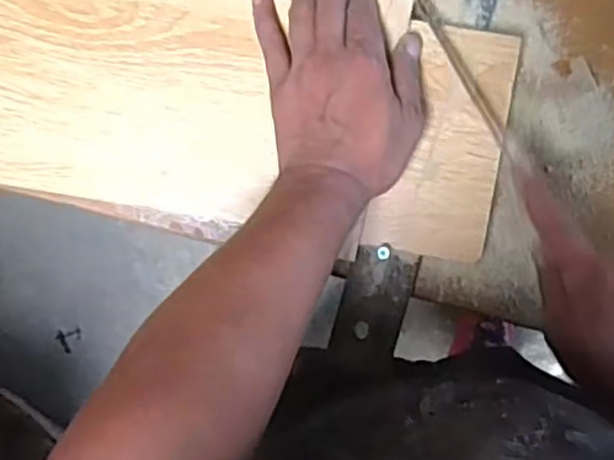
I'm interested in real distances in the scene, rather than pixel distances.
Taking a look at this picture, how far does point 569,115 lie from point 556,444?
0.914 feet

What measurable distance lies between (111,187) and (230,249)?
0.168 meters

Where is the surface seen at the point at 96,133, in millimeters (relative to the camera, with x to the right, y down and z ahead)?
(-145, -66, 500)

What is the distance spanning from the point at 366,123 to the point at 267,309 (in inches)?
5.81

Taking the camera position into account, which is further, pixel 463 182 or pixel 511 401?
pixel 463 182

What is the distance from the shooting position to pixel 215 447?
0.940 ft

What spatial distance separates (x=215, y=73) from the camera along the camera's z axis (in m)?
0.495

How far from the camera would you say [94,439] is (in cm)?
26.6

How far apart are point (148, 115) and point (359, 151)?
0.160 meters

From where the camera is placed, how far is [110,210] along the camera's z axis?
51.4 centimetres

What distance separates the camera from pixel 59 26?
50.0 cm

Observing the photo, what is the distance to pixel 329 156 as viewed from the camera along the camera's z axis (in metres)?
0.437

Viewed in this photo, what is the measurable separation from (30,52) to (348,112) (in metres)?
0.233

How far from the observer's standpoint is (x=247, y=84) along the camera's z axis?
19.33 inches

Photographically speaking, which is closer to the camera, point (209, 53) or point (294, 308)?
point (294, 308)

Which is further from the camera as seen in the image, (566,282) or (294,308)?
(566,282)

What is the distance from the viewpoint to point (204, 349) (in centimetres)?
30.4

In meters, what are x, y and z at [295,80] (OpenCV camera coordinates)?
(-0.006, -0.095, 0.454)

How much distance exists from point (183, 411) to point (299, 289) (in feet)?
0.355

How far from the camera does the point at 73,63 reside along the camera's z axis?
1.641ft

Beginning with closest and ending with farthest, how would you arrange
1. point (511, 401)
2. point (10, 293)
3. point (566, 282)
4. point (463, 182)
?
point (511, 401), point (566, 282), point (463, 182), point (10, 293)

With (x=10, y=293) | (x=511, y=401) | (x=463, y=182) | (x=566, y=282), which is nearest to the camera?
(x=511, y=401)

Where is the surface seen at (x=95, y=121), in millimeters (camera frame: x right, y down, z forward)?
(-146, -75, 501)
